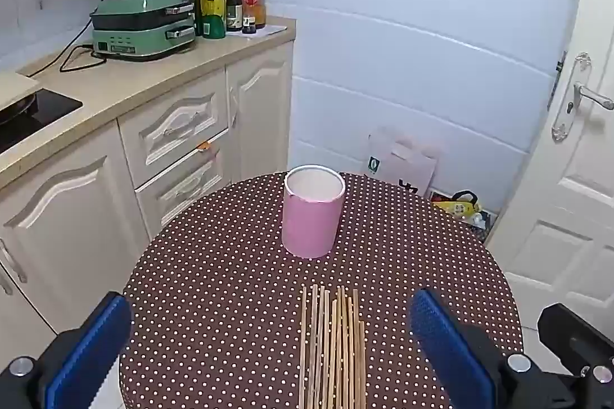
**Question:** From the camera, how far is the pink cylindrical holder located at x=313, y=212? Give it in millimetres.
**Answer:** about 426 millimetres

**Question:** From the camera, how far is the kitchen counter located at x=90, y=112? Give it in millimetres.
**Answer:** about 656 millimetres

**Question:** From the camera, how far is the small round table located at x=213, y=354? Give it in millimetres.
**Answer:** about 366 millimetres

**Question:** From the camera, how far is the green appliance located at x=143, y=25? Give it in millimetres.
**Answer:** about 834 millimetres

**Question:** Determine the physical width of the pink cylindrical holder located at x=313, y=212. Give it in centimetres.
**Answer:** about 7.5 centimetres

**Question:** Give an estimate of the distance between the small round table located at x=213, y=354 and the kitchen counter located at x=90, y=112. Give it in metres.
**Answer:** about 0.563 metres

